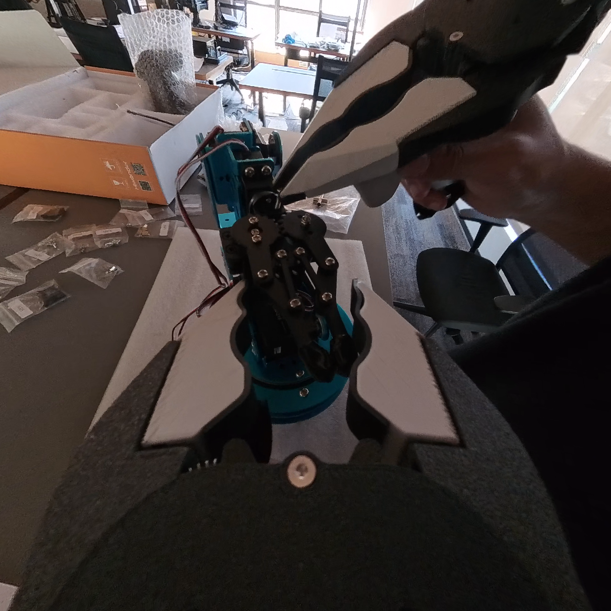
In terms of distance to the camera, between the spot at pixel (465, 77) and the white foam sheet seen at (185, 264) the larger belongs to the white foam sheet seen at (185, 264).
For the spot at pixel (120, 66) versus the spot at pixel (64, 138), the deeper object is the spot at pixel (120, 66).
Of the spot at pixel (522, 390) and the spot at pixel (94, 208), nearest the camera position is the spot at pixel (522, 390).
Comparing the spot at pixel (347, 211) with the spot at pixel (393, 211), the nearer to the camera is the spot at pixel (347, 211).
